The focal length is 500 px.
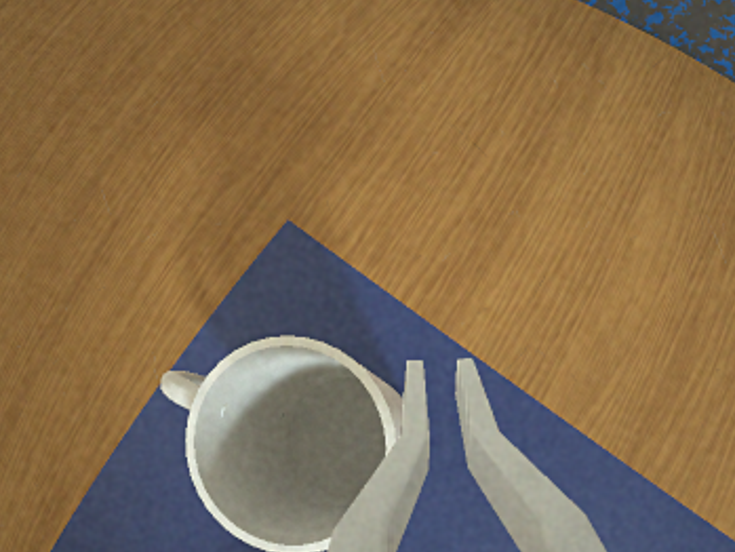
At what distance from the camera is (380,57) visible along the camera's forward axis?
0.315 metres

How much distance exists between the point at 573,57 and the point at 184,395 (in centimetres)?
30.7

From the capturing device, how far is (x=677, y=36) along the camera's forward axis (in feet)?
0.960

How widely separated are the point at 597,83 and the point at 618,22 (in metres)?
0.069

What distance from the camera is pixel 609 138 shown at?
10.82 inches

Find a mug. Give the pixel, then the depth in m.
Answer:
[285,439], 0.240 m

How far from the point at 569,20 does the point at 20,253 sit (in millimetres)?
440

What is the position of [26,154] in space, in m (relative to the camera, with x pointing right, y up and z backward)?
(-0.290, 0.103, -0.347)

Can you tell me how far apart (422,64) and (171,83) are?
0.609ft

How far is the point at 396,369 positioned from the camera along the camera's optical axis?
9.99 inches

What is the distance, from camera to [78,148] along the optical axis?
13.23 inches

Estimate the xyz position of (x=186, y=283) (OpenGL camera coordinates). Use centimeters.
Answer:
(-10.9, -0.4, -28.7)

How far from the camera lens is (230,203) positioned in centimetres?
29.8

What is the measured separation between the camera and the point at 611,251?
25.5 cm

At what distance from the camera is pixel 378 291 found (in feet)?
0.877
